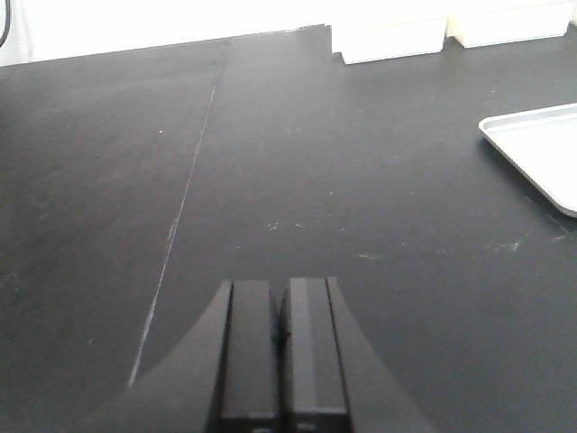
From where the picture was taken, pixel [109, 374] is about 10 inches away.
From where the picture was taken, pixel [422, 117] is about 18 inches away.
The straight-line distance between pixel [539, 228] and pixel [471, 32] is 14 inches.
